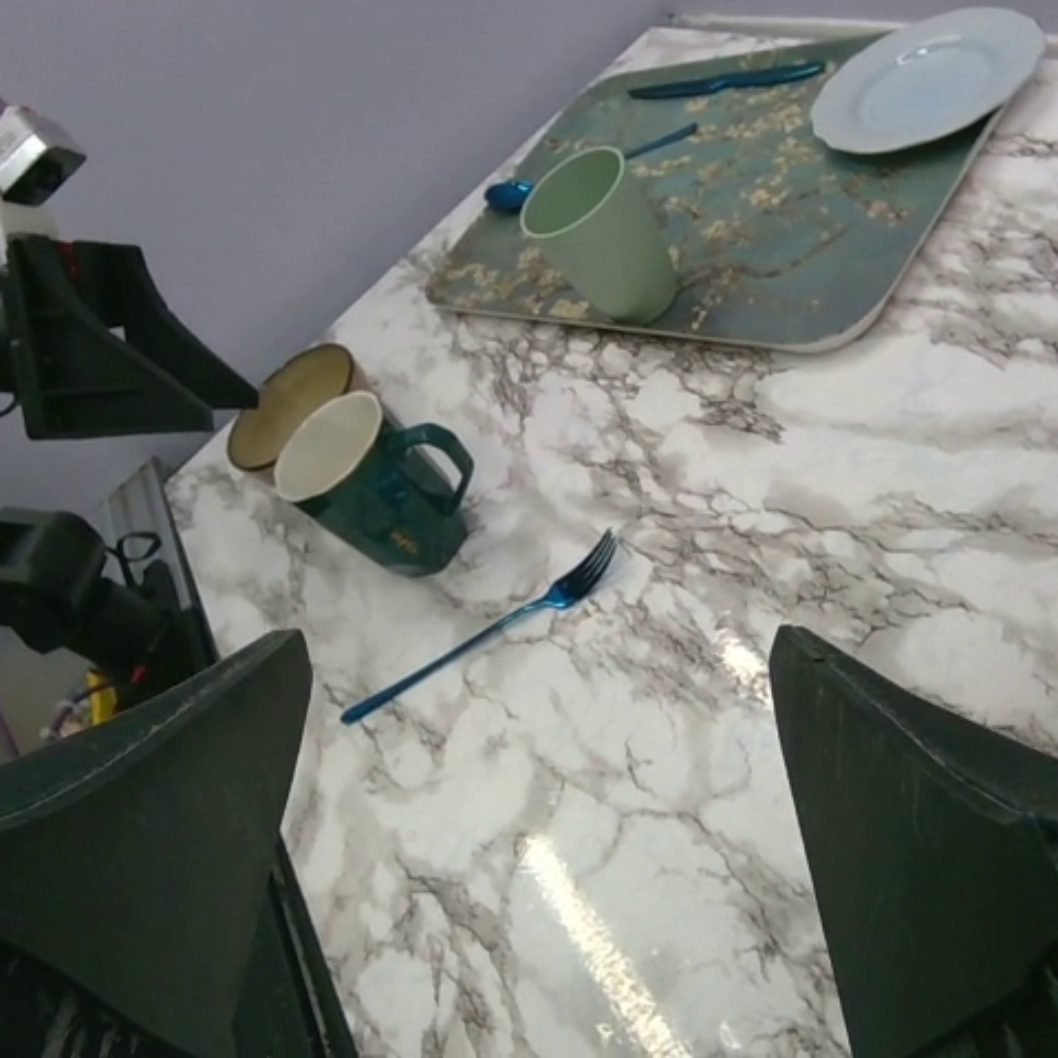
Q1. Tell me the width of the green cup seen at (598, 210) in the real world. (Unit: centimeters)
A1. 7.0 cm

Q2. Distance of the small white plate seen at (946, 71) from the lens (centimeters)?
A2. 58.9 cm

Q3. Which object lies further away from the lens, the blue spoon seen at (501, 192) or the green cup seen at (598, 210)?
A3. the blue spoon

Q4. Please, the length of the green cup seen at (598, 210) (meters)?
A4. 0.120 m

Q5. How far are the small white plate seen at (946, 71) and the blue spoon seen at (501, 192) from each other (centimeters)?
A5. 38.9 cm

